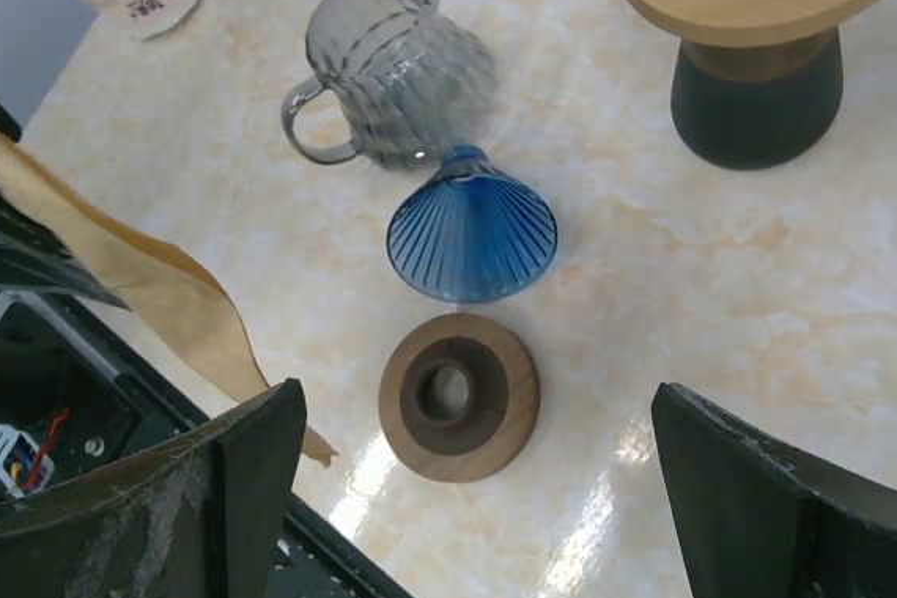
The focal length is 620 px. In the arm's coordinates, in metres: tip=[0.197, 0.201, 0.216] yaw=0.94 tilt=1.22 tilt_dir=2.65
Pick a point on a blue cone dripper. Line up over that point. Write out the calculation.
Blue cone dripper: pixel (471, 236)
Where the gripper would land: (617, 464)
Offset right in the picture ≈ -0.075 m
Offset up in the picture ≈ 0.133 m
Picture right, in the arm's axes = (cos(yaw), sin(yaw)) = (cos(0.94), sin(0.94)) = (0.590, 0.808)
Picture up, in the arm's axes = (-sin(yaw), cos(yaw)) = (-0.808, 0.590)
Move = offset right · picture right + offset up · picture up = -0.075 · (0.590, 0.808) + 0.133 · (-0.808, 0.590) = (-0.152, 0.018) m
Target = tip + move = (0.197, 0.201) + (-0.152, 0.018) = (0.045, 0.219) m
Length of the move = √((-0.152)² + 0.018²) = 0.153 m
Already lined up (within 0.02 m)? 0.153 ≥ 0.02, so no
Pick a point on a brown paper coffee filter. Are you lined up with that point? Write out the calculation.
Brown paper coffee filter: pixel (159, 282)
Where the gripper would land: (617, 464)
Offset right in the picture ≈ -0.087 m
Offset up in the picture ≈ 0.033 m
Picture right, in the arm's axes = (cos(yaw), sin(yaw)) = (cos(0.94), sin(0.94)) = (0.590, 0.808)
Picture up, in the arm's axes = (-sin(yaw), cos(yaw)) = (-0.808, 0.590)
Move = offset right · picture right + offset up · picture up = -0.087 · (0.590, 0.808) + 0.033 · (-0.808, 0.590) = (-0.078, -0.051) m
Target = tip + move = (0.197, 0.201) + (-0.078, -0.051) = (0.119, 0.150) m
Length of the move = √((-0.078)² + (-0.051)²) = 0.093 m
Lined up (within 0.02 m)? 0.093 ≥ 0.02, so no
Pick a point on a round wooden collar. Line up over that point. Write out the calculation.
Round wooden collar: pixel (465, 447)
Where the gripper would land: (617, 464)
Offset right in the picture ≈ -0.083 m
Offset up in the picture ≈ 0.011 m
Picture right, in the arm's axes = (cos(yaw), sin(yaw)) = (cos(0.94), sin(0.94)) = (0.590, 0.808)
Picture up, in the arm's axes = (-sin(yaw), cos(yaw)) = (-0.808, 0.590)
Move = offset right · picture right + offset up · picture up = -0.083 · (0.590, 0.808) + 0.011 · (-0.808, 0.590) = (-0.058, -0.061) m
Target = tip + move = (0.197, 0.201) + (-0.058, -0.061) = (0.139, 0.140) m
Length of the move = √((-0.058)² + (-0.061)²) = 0.084 m
Already lined up (within 0.02 m)? 0.084 ≥ 0.02, so no
